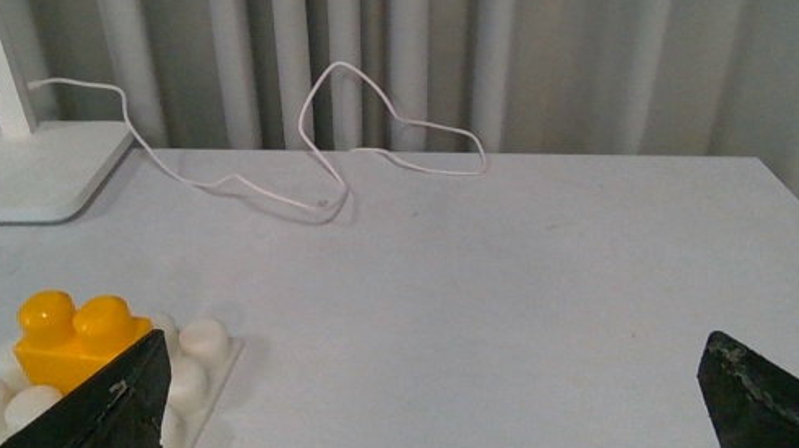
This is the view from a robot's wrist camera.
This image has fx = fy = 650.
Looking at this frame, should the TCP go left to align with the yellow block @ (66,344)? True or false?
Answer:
true
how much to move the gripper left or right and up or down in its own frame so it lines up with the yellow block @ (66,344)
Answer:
left: 6in, down: 6in
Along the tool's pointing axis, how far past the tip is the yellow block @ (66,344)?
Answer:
about 6in
